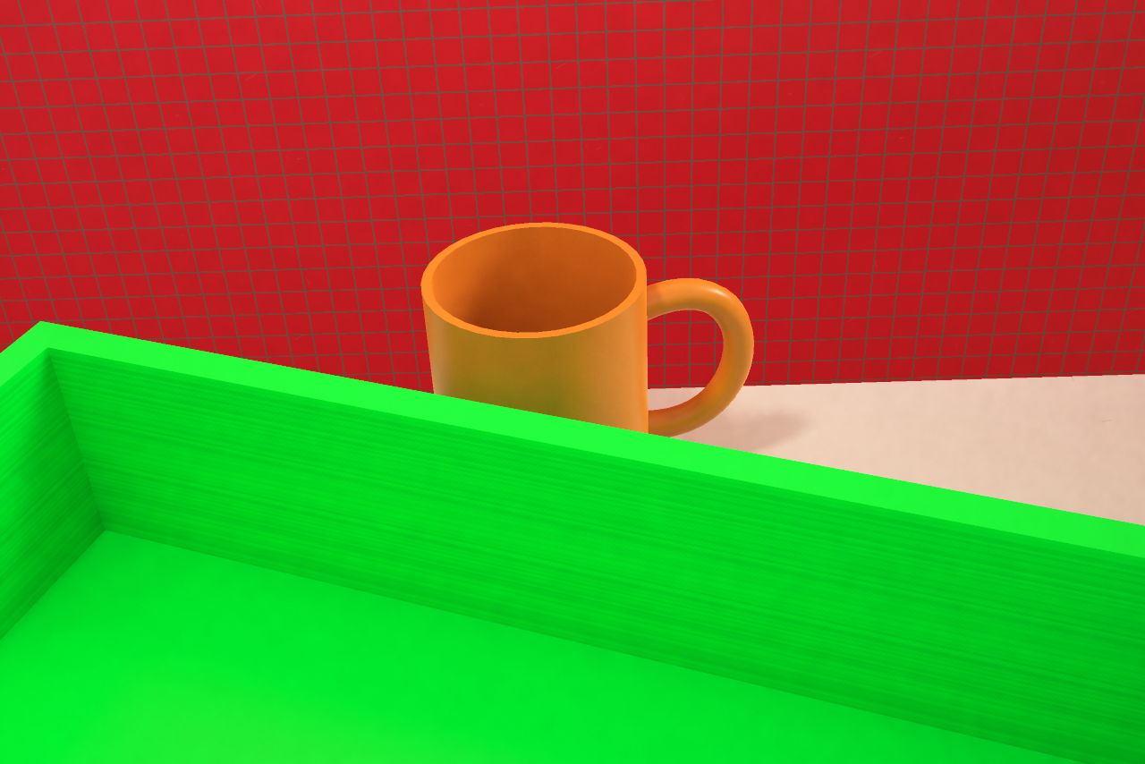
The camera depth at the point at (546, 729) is 37.0 cm.
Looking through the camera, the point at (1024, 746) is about 35.7 cm away.
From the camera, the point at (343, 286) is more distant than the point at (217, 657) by 34.9 cm.
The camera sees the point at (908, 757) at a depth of 35.7 cm.
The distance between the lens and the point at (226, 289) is 74.7 cm.
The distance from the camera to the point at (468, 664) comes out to 39.0 cm.
